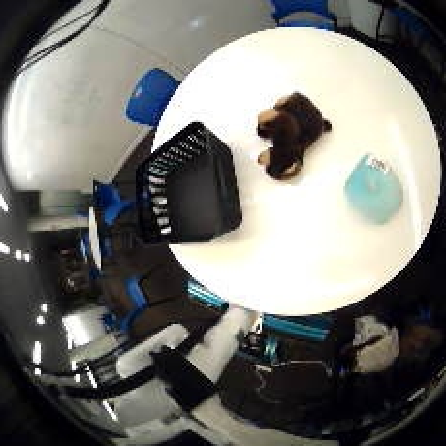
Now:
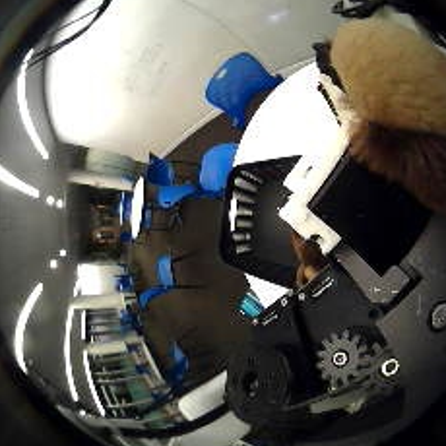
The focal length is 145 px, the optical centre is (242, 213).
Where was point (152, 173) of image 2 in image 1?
[100, 201]
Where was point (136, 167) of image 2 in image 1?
[87, 201]
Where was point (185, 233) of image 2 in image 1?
[146, 251]
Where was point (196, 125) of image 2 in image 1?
[131, 146]
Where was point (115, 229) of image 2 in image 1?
[85, 273]
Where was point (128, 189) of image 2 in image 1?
[85, 224]
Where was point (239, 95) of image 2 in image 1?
[154, 107]
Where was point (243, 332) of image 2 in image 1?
hidden
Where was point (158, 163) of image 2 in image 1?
[103, 189]
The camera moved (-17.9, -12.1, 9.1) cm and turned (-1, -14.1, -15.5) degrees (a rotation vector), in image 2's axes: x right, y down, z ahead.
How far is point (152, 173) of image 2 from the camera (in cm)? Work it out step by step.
In image 1: (100, 201)
Lens distortion: too large to triangulate
Estimated depth ≈ 150.5 cm
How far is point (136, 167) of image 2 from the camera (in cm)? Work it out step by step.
In image 1: (87, 201)
Lens distortion: too large to triangulate
Estimated depth ≈ 480.5 cm
